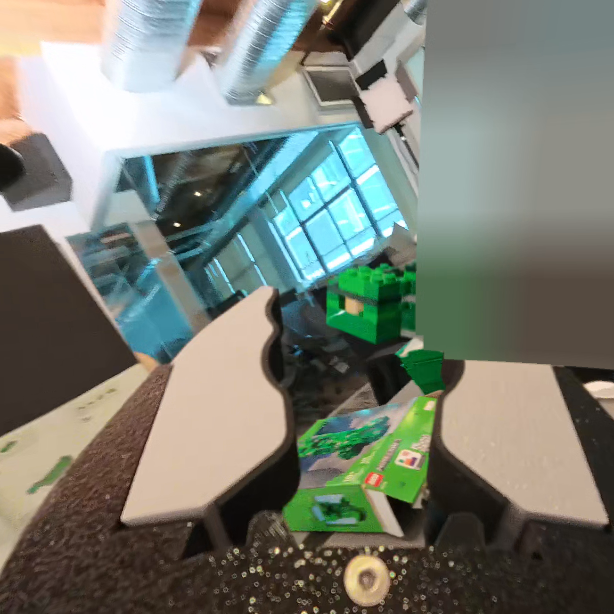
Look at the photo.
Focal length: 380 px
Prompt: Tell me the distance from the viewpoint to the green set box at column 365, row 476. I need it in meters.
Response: 0.485 meters.

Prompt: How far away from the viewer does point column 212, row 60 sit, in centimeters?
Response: 335.0 centimeters.

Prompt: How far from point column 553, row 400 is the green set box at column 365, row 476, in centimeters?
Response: 45.8 centimeters.

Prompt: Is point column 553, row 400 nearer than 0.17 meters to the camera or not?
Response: Yep.

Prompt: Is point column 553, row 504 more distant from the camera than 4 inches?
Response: Nope.

